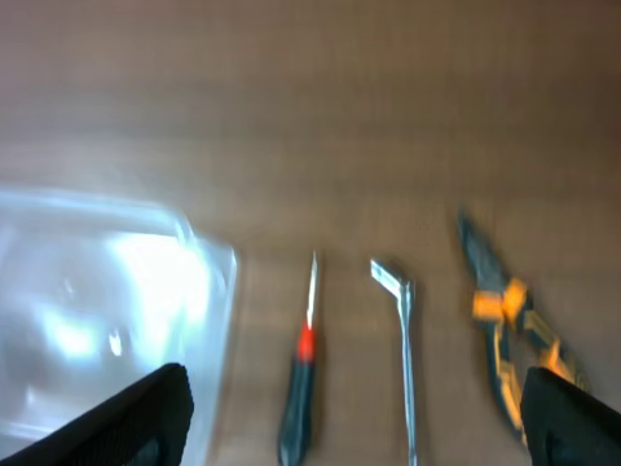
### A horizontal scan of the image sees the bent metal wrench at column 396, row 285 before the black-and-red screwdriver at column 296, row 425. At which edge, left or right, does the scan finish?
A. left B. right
A.

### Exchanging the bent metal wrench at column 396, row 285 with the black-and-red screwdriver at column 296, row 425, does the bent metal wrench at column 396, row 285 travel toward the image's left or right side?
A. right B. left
B.

